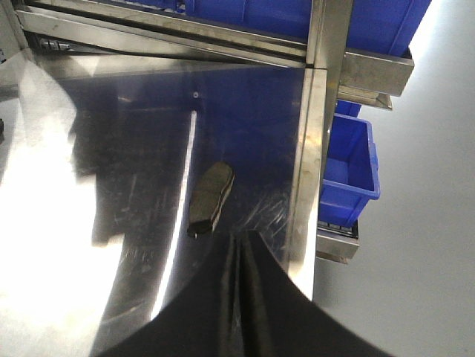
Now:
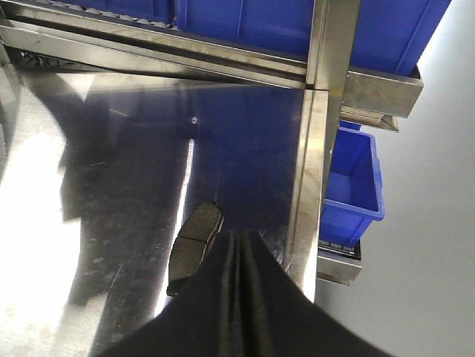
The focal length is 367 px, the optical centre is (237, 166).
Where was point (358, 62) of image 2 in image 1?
[354, 45]
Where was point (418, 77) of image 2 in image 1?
[409, 58]
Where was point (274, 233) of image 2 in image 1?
[279, 186]
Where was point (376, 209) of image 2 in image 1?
[372, 189]
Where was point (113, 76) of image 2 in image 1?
[126, 58]
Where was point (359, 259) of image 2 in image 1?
[356, 238]
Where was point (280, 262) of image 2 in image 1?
[285, 210]
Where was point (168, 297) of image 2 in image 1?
[189, 237]
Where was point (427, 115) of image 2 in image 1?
[422, 106]
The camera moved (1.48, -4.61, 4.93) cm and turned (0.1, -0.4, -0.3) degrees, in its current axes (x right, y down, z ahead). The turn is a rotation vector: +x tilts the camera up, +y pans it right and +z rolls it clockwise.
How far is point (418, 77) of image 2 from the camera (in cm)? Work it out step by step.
Same point in image 1: (409, 58)
Lens distortion: small
Corrected for the turn = (409, 58) rotated by (-0.1, 0.4, 0.3) degrees = (413, 59)
Shift in y = 59 - 77 = -18 px
Pixels from centre = 59 - 166 = -107 px
Depth = (focal length * move down - pixels from centre * move ahead) / shift = (367 * (-4.61) - (-107) * 4.93) / (-18) = (-1691.87 - (-527.51)) / (-18) = -1164.36 / (-18) = 64.7 cm
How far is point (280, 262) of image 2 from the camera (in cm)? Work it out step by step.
Same point in image 1: (285, 210)
Lens distortion: small
Corrected for the turn = (285, 210) rotated by (-0.1, 0.4, 0.3) degrees = (287, 211)
Shift in y = 211 - 262 = -51 px
Pixels from centre = 211 - 166 = 45 px
Depth = (focal length * move down - pixels from centre * move ahead) / shift = (367 * (-4.61) - 45 * 4.93) / (-51) = (-1691.87 - 221.85) / (-51) = -1913.72 / (-51) = 37.5 cm
